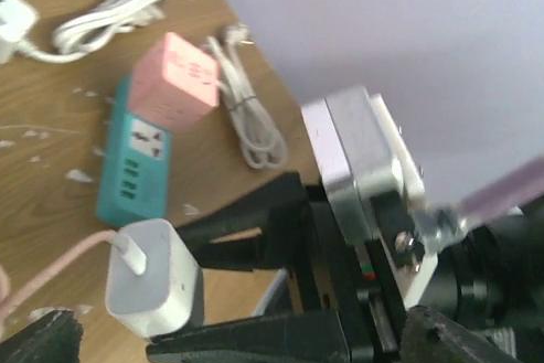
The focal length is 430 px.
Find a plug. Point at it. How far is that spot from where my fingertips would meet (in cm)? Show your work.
Where the fingertips would meet: pixel (240, 334), depth ≈ 9.5 cm
Plug: pixel (156, 281), depth ≈ 16.9 cm
Forward = object depth - fingertip depth = 16.9 - 9.5 = 7.4 cm
Right of the fingertips ≈ -3.2 cm
Down from the fingertips ≈ 0.6 cm
Distance = √(forward² + right² + down²) = √(7.4² + (-3.2)² + 0.6²) = 8.1 cm
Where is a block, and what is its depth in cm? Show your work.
Location: (176, 77)
Edge pixels: (152, 123), (199, 49)
Apparent size = √((199 - 152)² + (123 - 49)²) = 88 px
Real size ≈ 8.1 cm
Distance from the camera = focal length · real size / apparent size = 430 · 8.1 / 88 = 39.6 cm
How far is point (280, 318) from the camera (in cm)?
16.6
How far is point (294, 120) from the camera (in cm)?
67.2
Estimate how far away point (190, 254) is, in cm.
19.5
